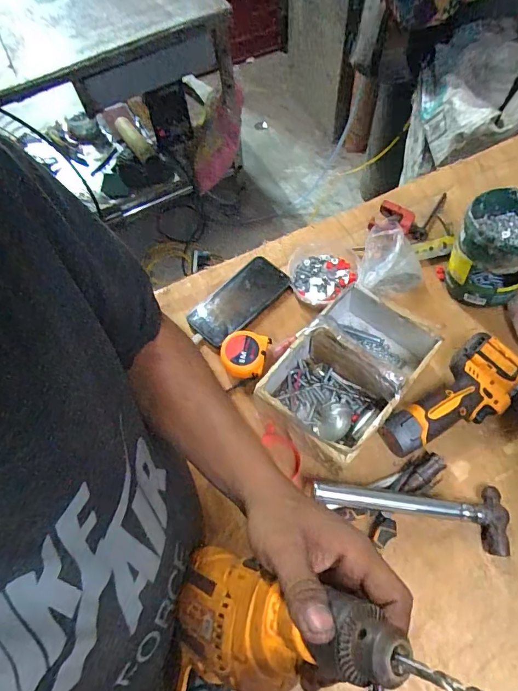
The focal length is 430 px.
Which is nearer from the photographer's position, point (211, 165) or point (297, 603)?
point (297, 603)

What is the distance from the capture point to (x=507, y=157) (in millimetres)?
752

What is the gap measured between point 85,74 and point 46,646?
1.229m

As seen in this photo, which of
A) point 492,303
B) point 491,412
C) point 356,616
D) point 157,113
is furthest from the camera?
point 157,113

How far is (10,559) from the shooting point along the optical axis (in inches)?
8.68

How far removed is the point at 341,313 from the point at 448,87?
73.2 centimetres

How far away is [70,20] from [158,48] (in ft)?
0.693

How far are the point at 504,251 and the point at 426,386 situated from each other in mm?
202

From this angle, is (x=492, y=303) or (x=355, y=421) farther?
(x=492, y=303)

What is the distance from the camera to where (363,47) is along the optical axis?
1.274m

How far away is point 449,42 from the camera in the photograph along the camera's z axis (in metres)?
1.075

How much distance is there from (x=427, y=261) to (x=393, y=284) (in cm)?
8.1

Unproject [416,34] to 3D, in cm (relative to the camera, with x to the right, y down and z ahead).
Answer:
(40.1, -79.1, 108.2)

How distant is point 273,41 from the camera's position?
185.1 cm

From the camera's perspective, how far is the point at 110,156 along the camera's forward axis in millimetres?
1537

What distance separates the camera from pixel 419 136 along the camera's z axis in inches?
43.22

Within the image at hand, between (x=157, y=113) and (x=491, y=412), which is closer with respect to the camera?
(x=491, y=412)

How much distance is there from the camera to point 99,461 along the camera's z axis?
0.275m

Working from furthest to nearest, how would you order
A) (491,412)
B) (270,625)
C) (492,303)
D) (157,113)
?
(157,113)
(492,303)
(491,412)
(270,625)

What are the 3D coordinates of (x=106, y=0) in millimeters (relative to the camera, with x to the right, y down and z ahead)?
(-403, -912, 1126)

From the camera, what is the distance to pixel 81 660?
263 mm

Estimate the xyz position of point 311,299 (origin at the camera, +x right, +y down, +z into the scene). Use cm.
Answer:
(8.2, -7.2, 66.1)

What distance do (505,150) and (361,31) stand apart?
29.02 inches
